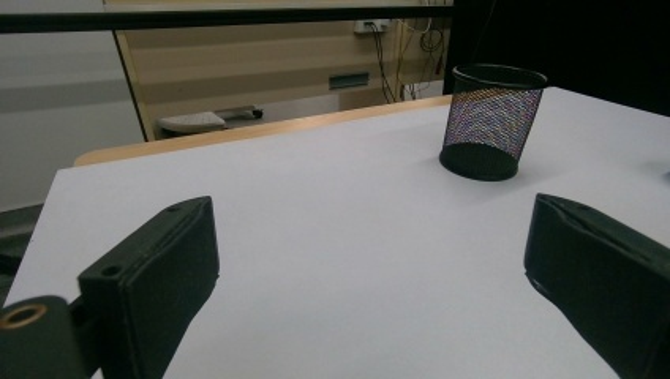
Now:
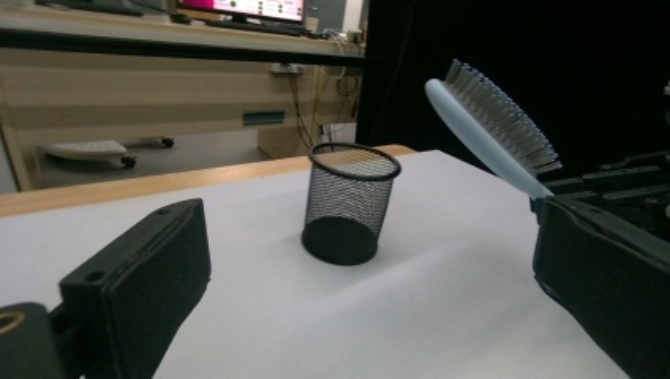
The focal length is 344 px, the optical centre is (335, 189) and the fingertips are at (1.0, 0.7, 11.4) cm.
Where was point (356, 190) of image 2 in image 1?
[495, 112]
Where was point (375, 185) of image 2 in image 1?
[527, 95]
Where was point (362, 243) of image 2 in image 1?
[505, 163]
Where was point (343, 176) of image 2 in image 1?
[491, 86]
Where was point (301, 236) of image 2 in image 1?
[439, 158]
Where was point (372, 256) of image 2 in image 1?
[513, 174]
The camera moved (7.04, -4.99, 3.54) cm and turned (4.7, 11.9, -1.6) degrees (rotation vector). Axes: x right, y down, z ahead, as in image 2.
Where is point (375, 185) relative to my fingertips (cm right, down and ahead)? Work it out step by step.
Match in image 1: (527, 95)
Lens distortion: small
Corrected for the turn = (527, 95) rotated by (-4.7, -11.9, 1.6) degrees = (441, 135)
Parallax in x = 441 - 375 = 66 px
Pixels from centre = 441 - 335 = 106 px
Depth = (focal length × move right - pixels from centre × move ahead) / parallax = (344 × 7.04 - 106 × 3.54) / 66 = (2421.76 - 375.24) / 66 = 2046.52 / 66 = 31.0 cm
Right of the camera = (x - centre x) × depth / focal length = (375 - 335) × 31.0 / 344 = 3.6 cm
Down from the camera = (y - centre y) × depth / focal length = (185 - 189) × 31.0 / 344 = -0.4 cm
Offset = (right, down, depth) - fingertips = (3.6, -0.4, 31.0) - (1.0, 0.7, 11.4) = (2.6, -1.1, 19.6) cm
Between the fingers? no
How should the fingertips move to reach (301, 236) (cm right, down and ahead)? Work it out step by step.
Match in image 1: (439, 158)
Lens distortion: small
Corrected for the turn = (439, 158) rotated by (-4.7, -11.9, 1.6) degrees = (365, 189)
Parallax in x = 365 - 301 = 64 px
Pixels from centre = 365 - 335 = 30 px
Depth = (focal length × move right - pixels from centre × move ahead) / parallax = (344 × 7.04 - 30 × 3.54) / 64 = (2421.76 - 106.2) / 64 = 2315.56 / 64 = 36.2 cm
Right of the camera = (x - centre x) × depth / focal length = (301 - 335) × 36.2 / 344 = -3.6 cm
Down from the camera = (y - centre y) × depth / focal length = (236 - 189) × 36.2 / 344 = 4.9 cm
Offset = (right, down, depth) - fingertips = (-3.6, 4.9, 36.2) - (1.0, 0.7, 11.4) = (-4.6, 4.2, 24.8) cm
Between the fingers? no
